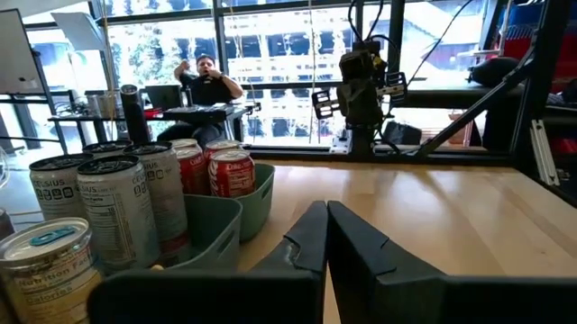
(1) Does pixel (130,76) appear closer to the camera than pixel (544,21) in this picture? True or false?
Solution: false
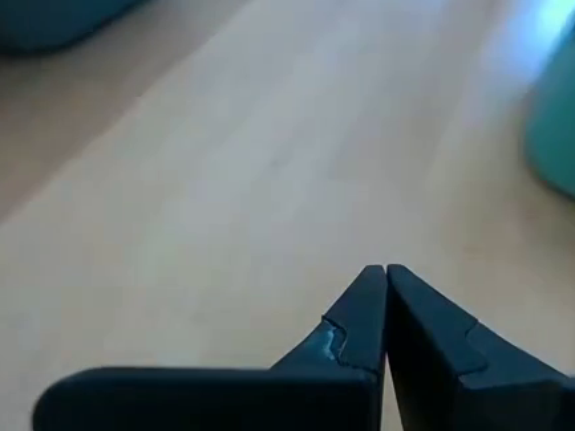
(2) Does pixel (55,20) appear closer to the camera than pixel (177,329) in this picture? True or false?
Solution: false
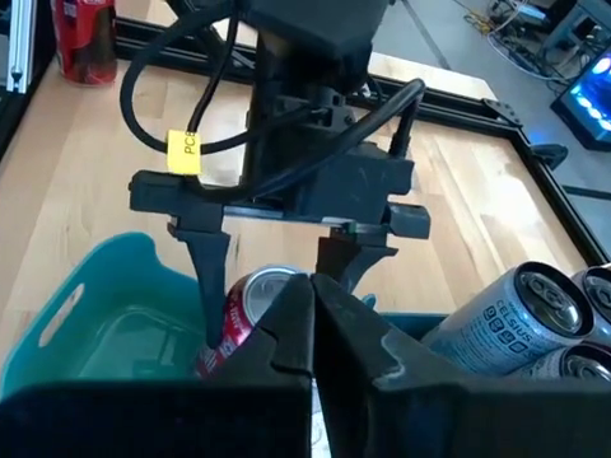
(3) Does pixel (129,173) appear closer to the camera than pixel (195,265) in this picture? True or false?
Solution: false
